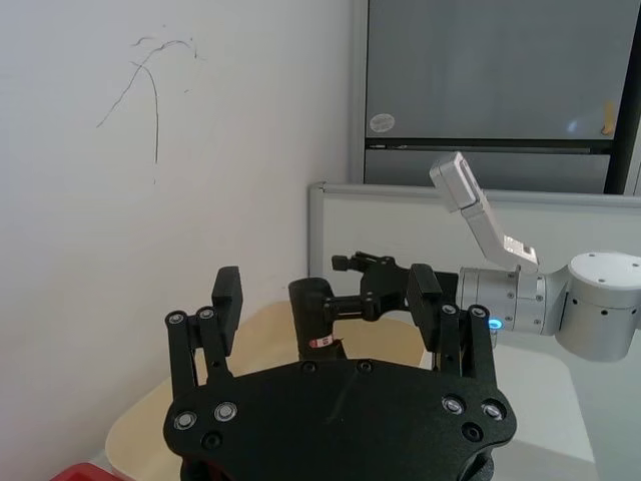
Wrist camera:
| estimated 3D distance, the point at (382,219) to the point at (137,31) | 0.55 meters |
| greater camera distance (the point at (439,125), the bag at (315,323)) | the point at (439,125) |
| the point at (288,420) camera depth | 0.11 meters |
| which nearer the point at (382,219) or the point at (534,389) | the point at (534,389) |
| the point at (137,31) camera depth | 0.42 meters |
| line length the bag at (315,323) to the point at (439,125) | 0.87 meters |
| camera range to the point at (475,53) | 1.03 meters |
